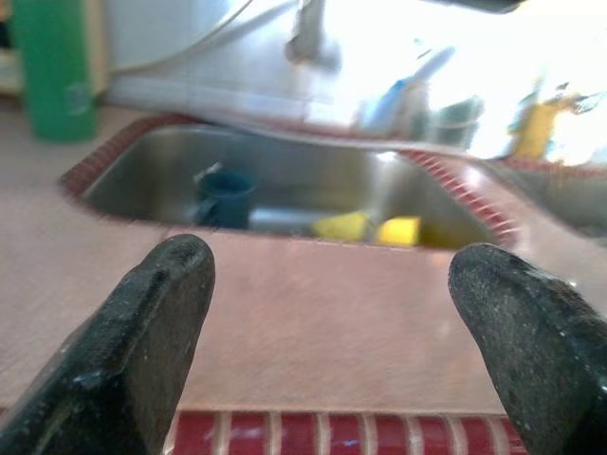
Query: How far away from the viewer does the spot at pixel <573, 186> sit?
Result: 676 millimetres.
Query: How far away from the viewer does the spot at pixel <205, 254> sit?
Result: 96 millimetres.
Query: How far away from the viewer does the spot at pixel <429, 255> sit?
Result: 296 millimetres.
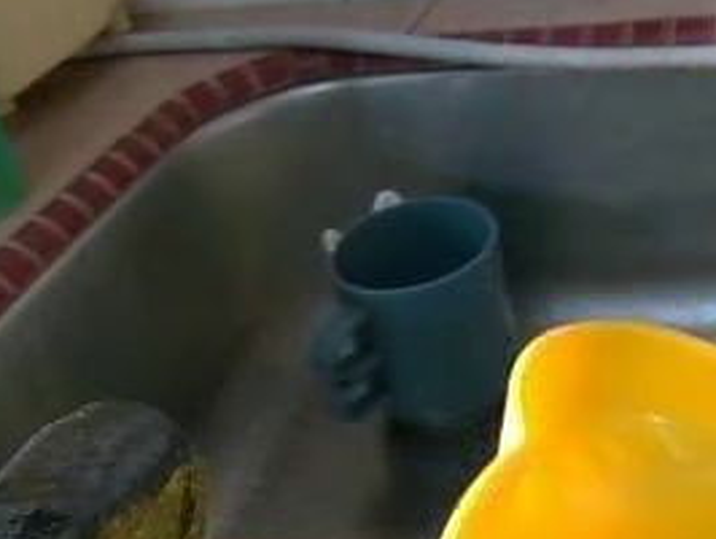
Query: How far away from the viewer does the dark blue mug at <415, 313> sit?
Result: 487 millimetres.
Query: How far away from the viewer does the spot at pixel <380, 332> sit?
Result: 496 millimetres.
Query: How far away from the viewer does the spot at pixel <170, 184> sit?
Result: 527 millimetres.
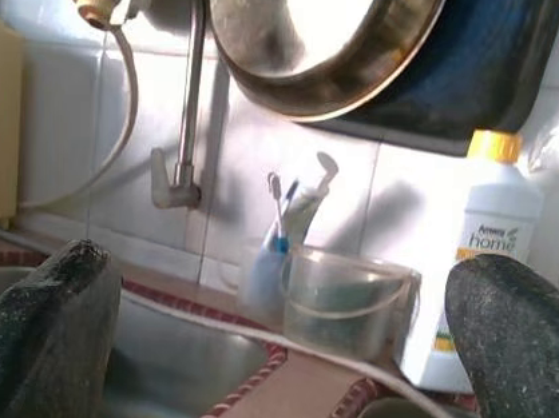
Query: How far away from the viewer does the faucet at <191, 104> sit?
Result: 636 millimetres.
Query: How far away from the viewer does the spot at pixel <233, 246> sit?
Result: 660 millimetres.
Query: How far away from the viewer does the spot at pixel <123, 176> sit?
Result: 717 millimetres.
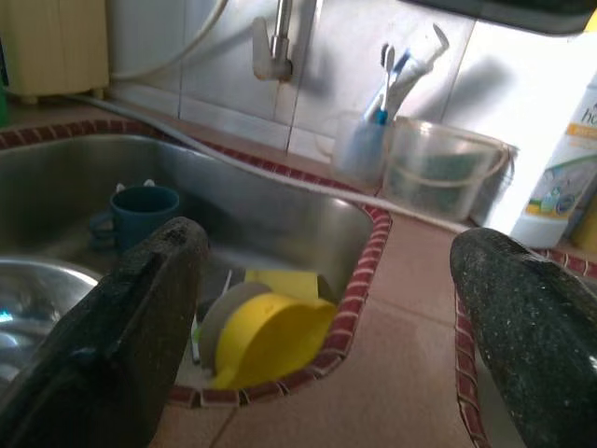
Query: How far away from the viewer does the yellow cup at <266, 336> sit?
Result: 313 millimetres.
Query: How far away from the viewer does the spot at pixel <181, 69> sit?
Result: 571 millimetres.
Query: How far away from the viewer does the spot at pixel <318, 313> sit?
Result: 352 millimetres.
